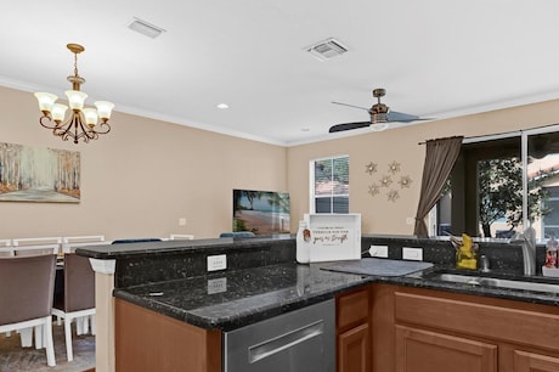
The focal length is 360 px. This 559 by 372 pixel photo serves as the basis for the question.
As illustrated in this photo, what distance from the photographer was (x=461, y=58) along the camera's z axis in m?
3.72

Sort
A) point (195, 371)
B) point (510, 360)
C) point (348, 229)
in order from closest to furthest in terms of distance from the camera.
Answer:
point (195, 371)
point (510, 360)
point (348, 229)

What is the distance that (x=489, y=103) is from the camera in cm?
519

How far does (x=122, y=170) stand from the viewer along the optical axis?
4.85 meters

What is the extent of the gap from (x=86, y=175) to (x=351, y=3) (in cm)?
367

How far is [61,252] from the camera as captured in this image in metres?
4.03

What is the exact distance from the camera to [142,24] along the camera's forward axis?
9.32 ft

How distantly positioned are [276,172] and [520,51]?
454cm

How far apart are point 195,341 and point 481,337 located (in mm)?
1177

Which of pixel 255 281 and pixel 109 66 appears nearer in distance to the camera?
pixel 255 281

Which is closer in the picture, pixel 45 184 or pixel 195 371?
pixel 195 371

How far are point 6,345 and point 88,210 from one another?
5.99 ft

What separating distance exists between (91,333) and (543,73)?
5.52m

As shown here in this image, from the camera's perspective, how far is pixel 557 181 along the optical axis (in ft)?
15.6

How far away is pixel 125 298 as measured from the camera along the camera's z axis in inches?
50.7

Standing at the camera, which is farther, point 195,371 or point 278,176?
point 278,176

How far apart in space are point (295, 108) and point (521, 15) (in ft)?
9.27

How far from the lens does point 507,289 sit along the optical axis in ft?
4.90

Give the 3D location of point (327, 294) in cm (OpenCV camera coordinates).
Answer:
(19, 44, 142)

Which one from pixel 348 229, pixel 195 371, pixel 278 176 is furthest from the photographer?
pixel 278 176

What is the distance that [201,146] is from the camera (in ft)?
19.6

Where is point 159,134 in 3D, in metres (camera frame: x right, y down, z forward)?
(-1.84, -0.77, 5.37)

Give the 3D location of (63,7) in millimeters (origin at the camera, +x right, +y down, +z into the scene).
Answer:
(-1554, -1268, 2545)
